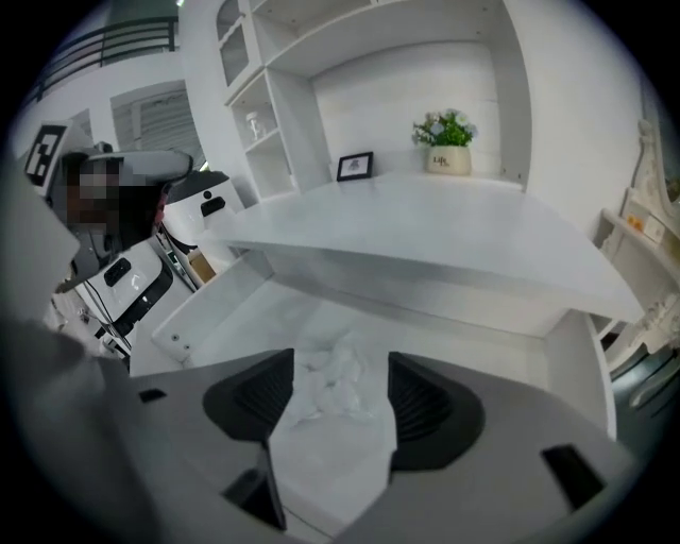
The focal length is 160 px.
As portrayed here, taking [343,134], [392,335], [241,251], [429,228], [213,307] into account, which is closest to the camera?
[429,228]

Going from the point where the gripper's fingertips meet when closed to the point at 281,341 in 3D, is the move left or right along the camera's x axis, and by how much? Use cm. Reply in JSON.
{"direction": "left", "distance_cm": 8.5}

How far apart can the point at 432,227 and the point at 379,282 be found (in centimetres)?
10.2

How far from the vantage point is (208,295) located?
0.825 ft

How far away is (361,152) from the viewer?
57.2 centimetres

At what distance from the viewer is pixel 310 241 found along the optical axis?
16.9cm

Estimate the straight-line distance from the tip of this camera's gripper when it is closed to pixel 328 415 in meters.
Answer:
0.100

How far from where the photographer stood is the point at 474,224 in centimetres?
13.5

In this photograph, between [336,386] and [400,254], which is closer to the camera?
[400,254]

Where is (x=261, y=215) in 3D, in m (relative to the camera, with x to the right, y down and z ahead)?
(-0.218, -0.157, 0.393)

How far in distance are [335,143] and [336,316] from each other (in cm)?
73.3

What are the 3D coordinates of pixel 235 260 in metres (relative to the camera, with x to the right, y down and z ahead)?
(-0.225, -0.025, 0.299)

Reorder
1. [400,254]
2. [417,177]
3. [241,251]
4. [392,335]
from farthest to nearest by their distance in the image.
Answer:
[417,177] > [241,251] > [392,335] > [400,254]

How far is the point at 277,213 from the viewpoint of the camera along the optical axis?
0.360 m

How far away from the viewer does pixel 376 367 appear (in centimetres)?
16.9

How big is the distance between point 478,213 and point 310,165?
622 mm

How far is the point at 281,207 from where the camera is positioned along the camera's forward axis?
0.407m

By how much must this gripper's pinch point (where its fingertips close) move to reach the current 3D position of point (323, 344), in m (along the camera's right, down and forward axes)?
(-0.018, 0.045, 0.100)

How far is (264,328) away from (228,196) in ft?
3.439

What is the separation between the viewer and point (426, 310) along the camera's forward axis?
0.673 ft

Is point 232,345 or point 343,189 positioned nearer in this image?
point 232,345

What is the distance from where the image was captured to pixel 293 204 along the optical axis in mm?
398

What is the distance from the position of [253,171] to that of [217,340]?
721 mm

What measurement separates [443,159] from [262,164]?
0.752 meters

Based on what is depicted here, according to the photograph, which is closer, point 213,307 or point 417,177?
point 213,307

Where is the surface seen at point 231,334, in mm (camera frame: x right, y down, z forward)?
(-202, 112, 247)

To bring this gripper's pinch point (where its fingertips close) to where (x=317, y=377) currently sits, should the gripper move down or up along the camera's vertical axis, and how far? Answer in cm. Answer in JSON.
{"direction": "down", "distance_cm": 7.1}
